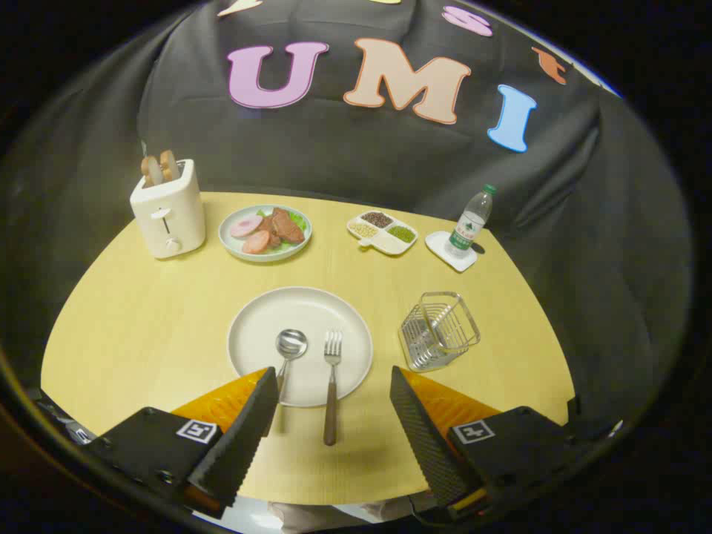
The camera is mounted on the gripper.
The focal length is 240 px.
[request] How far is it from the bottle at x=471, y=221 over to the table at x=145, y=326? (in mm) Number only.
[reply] 711
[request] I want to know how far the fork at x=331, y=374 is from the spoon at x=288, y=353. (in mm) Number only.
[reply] 64
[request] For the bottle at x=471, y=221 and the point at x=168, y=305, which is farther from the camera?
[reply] bottle at x=471, y=221
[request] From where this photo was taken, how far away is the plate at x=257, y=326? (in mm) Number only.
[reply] 318
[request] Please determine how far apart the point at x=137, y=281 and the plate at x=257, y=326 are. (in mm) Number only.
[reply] 268
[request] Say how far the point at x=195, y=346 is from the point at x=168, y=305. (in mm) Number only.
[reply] 103
